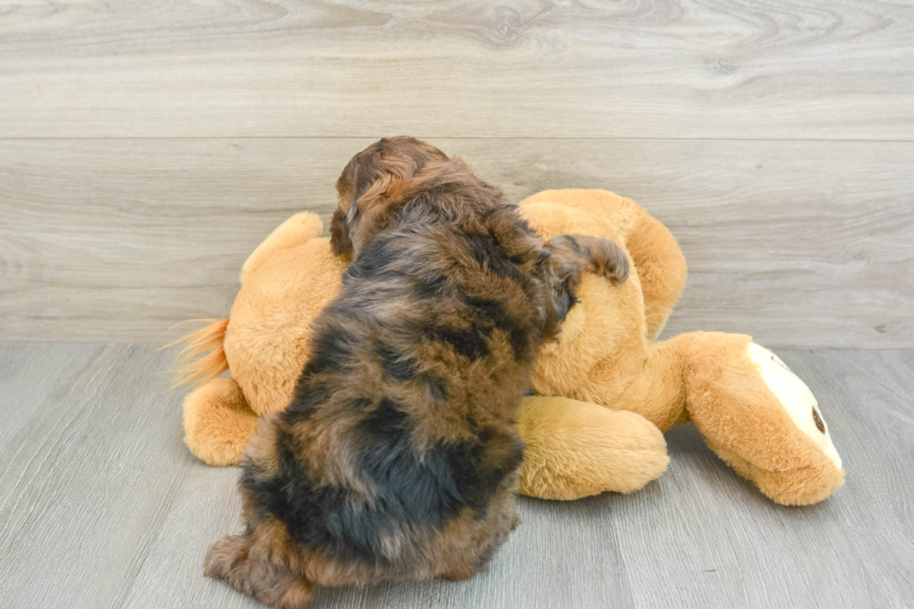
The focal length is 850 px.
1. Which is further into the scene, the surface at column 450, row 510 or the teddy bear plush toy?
The teddy bear plush toy.
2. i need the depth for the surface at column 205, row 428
Approximately 58.0 centimetres.
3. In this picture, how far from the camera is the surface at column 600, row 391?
Approximately 56.9 centimetres.
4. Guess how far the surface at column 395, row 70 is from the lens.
Approximately 63.6 centimetres.
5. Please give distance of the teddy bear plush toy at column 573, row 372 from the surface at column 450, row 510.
Approximately 15.3 centimetres.
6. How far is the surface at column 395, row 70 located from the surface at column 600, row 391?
Approximately 28.0 centimetres.
